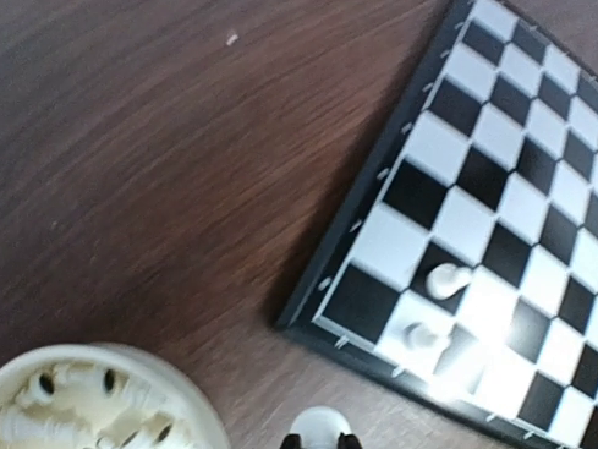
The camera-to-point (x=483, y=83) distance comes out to 22.8 centimetres.
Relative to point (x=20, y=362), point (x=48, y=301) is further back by 4.1 centimetres.
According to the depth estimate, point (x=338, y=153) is 22.0 centimetres from the camera.
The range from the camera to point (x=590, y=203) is 22.5 centimetres.
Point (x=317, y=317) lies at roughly 18.3 centimetres from the camera.
